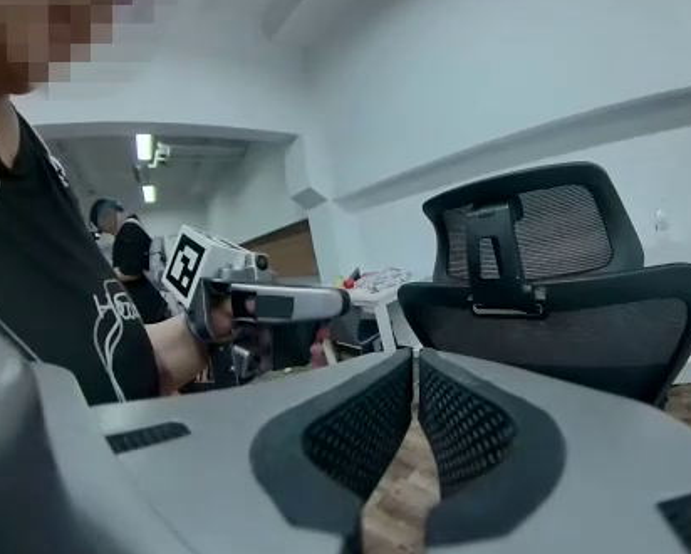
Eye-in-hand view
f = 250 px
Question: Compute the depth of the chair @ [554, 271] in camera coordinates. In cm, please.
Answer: 26.5 cm

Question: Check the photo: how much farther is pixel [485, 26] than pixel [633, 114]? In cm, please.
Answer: 30.7 cm

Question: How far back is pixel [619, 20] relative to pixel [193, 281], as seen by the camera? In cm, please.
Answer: 4.4 cm

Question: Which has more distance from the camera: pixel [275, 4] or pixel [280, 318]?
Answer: Pixel [275, 4]

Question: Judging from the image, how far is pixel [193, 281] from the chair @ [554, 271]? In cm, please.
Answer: 42.9 cm

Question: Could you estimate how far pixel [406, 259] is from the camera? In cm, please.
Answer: 184.3 cm

